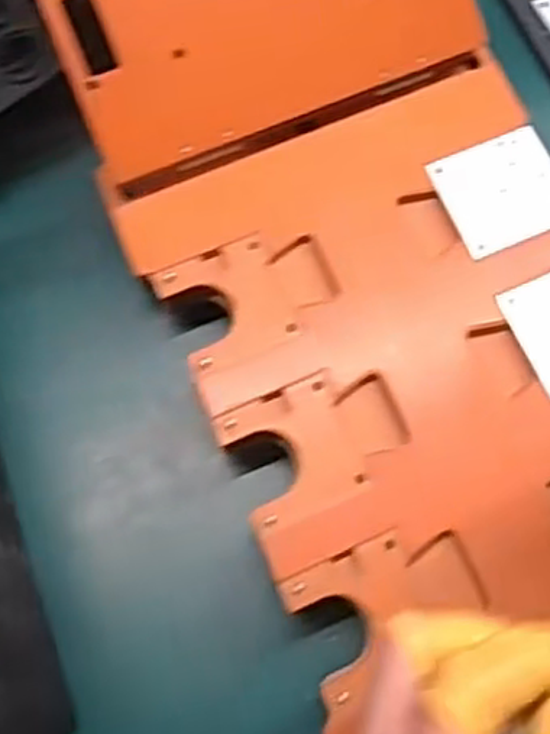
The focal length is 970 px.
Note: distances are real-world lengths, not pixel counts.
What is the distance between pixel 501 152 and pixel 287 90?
8.9 centimetres

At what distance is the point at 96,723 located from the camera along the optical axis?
14.98 inches

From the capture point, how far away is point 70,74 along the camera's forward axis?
350 millimetres

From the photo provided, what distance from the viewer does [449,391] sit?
0.354 m

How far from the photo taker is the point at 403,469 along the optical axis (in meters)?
0.347

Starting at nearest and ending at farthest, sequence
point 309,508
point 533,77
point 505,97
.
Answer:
point 309,508 → point 505,97 → point 533,77

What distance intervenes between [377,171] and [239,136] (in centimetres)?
5.7

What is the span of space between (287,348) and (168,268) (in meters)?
0.055

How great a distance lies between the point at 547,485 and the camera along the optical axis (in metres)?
0.346

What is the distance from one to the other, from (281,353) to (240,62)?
113mm

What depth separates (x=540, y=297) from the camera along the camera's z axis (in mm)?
362

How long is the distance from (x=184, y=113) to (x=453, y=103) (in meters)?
0.111

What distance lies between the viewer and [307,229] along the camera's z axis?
373mm

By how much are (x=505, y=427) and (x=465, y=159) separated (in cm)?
10.7

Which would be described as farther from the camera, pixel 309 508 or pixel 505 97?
pixel 505 97

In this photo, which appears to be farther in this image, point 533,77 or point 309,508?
point 533,77

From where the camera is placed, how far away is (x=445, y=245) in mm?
369

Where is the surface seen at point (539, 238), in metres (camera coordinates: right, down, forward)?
(0.102, -0.050, 0.367)

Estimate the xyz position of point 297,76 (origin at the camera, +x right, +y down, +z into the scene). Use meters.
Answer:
(0.009, -0.115, 0.369)

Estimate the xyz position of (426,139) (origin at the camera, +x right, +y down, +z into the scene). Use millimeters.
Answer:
(61, -92, 380)

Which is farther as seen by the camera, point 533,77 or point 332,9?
point 533,77

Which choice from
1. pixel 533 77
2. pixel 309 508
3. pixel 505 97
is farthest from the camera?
pixel 533 77

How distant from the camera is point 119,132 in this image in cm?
35.6
